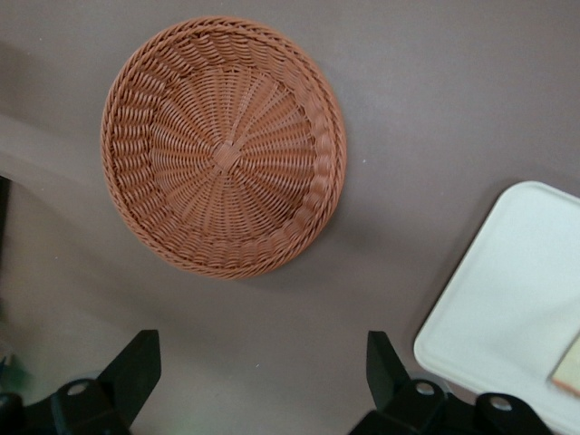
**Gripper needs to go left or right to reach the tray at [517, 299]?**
Right

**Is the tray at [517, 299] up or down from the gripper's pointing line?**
Down

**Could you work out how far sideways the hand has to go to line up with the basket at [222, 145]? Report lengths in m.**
Left by 0.074m

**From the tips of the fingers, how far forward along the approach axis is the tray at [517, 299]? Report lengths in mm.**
About 249mm

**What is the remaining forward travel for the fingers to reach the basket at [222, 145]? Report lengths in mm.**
About 300mm

